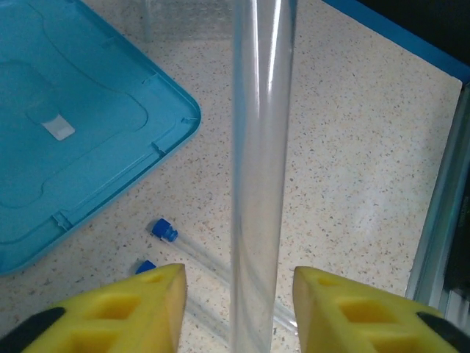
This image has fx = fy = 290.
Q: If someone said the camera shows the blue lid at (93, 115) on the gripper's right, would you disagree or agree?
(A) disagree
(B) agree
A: (A)
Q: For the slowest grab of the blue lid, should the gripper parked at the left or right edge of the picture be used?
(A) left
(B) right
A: (B)
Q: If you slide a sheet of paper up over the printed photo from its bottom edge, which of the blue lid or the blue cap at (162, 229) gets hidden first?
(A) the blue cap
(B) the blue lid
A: (A)
